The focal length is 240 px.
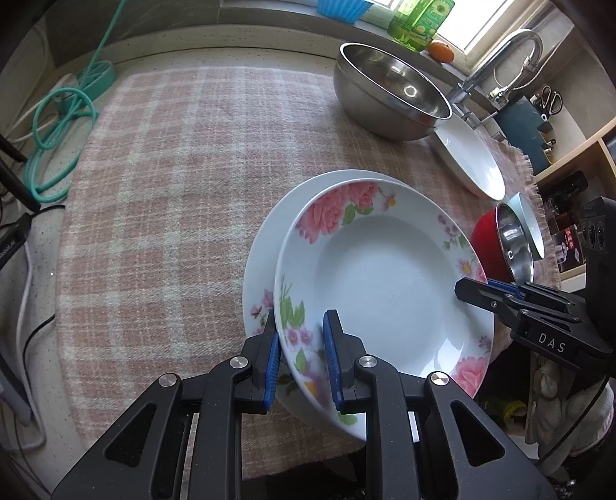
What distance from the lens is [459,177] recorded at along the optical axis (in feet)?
0.804

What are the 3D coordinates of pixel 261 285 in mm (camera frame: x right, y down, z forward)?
(-23, 16, 129)

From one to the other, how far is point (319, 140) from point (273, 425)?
0.245 meters

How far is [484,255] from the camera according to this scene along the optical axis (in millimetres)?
199

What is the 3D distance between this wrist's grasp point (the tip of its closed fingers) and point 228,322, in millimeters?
52

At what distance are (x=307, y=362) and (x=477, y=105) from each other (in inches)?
32.06

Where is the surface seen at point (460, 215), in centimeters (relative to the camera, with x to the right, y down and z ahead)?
(19.6, -5.1, 24.7)

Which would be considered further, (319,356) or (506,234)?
(506,234)

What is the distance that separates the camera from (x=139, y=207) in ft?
0.482

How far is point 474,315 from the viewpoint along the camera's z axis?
6.04 inches

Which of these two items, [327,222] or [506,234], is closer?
[327,222]

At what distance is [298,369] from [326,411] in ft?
0.081

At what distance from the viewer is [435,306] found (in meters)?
0.165

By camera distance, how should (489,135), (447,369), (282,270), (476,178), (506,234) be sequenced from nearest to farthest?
(282,270) → (447,369) → (506,234) → (476,178) → (489,135)

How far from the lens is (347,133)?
22.8 cm

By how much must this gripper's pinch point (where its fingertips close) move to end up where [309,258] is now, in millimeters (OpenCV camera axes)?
(3, -33, 1)

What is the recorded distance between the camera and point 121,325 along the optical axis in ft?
0.399

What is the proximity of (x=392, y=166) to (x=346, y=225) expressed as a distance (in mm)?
128

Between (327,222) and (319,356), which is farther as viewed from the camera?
(327,222)

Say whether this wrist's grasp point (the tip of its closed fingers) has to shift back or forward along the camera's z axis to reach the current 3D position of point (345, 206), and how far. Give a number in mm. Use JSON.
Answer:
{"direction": "forward", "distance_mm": 20}

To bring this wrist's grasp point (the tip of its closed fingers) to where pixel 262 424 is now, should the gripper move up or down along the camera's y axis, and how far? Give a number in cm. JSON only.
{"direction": "down", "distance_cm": 8.1}

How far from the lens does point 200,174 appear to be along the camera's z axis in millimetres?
167

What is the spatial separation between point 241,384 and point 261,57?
1.457ft

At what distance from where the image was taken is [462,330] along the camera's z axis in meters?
0.153

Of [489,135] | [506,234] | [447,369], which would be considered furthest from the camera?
[489,135]

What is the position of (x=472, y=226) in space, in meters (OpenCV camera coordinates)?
(0.222, -0.038, 0.251)

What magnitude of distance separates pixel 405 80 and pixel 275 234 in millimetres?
272
